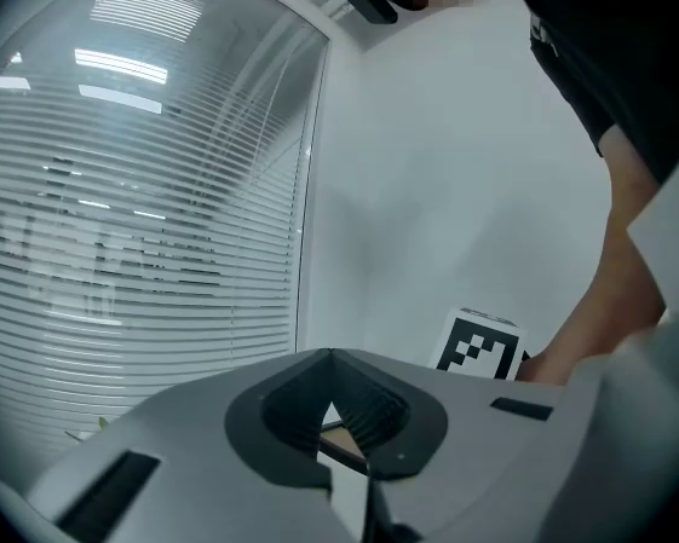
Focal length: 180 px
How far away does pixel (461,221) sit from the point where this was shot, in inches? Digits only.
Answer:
18.5
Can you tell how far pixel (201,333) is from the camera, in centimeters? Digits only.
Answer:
31.9
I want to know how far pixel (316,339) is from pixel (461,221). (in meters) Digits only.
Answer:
0.550
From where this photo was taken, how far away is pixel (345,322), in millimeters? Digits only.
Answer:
623
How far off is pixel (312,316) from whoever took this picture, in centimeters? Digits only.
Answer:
52.0
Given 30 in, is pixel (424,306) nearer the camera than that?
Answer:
yes
